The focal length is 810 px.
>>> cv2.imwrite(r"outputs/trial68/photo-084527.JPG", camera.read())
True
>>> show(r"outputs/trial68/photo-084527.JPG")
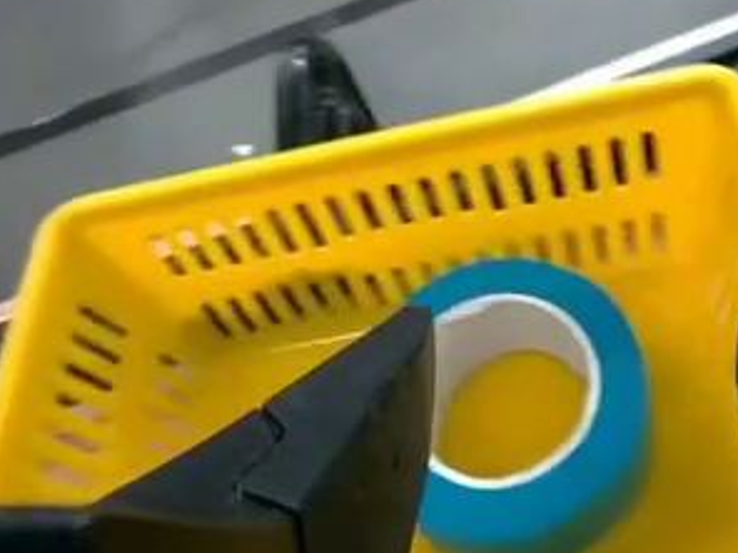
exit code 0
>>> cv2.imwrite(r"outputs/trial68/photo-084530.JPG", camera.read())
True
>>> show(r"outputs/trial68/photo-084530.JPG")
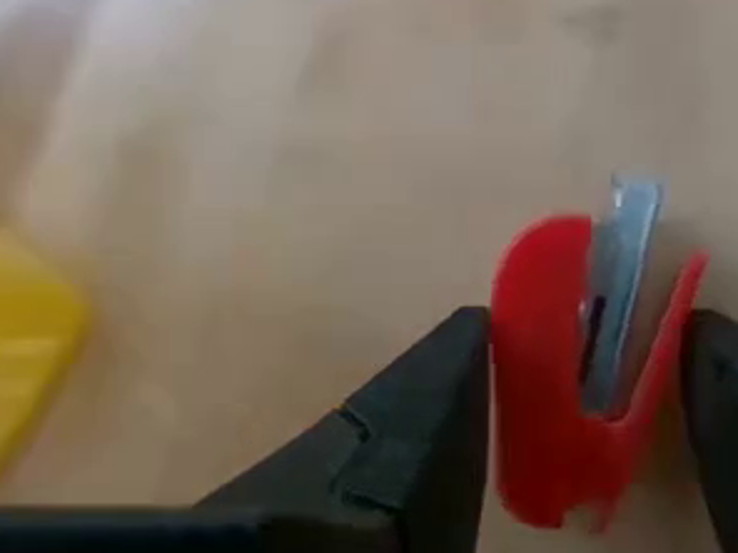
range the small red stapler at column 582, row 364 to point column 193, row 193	7.5 cm
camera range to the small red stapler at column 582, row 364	10.6 cm
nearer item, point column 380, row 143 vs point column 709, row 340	Point column 709, row 340
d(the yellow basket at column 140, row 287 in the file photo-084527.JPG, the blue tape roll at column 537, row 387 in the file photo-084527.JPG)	10.0 cm
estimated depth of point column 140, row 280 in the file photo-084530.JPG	14.6 cm
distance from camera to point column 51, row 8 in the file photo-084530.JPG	15.9 cm
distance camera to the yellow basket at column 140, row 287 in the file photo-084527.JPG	21.1 cm
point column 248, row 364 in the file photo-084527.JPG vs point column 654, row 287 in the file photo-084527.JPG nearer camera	Point column 654, row 287 in the file photo-084527.JPG
